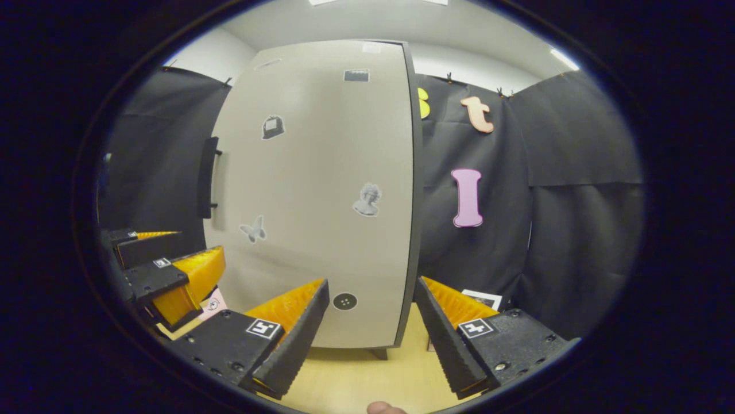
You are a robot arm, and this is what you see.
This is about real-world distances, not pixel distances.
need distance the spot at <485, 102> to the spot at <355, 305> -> I'd say 126.7 centimeters.
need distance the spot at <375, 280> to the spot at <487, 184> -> I'd say 83.3 centimeters.
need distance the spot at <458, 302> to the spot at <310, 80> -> I'd say 40.1 centimeters.
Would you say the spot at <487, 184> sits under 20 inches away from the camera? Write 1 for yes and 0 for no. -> 0
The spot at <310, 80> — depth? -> Its depth is about 23.6 centimeters.
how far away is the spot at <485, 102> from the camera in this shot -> Looks like 74.8 centimeters.
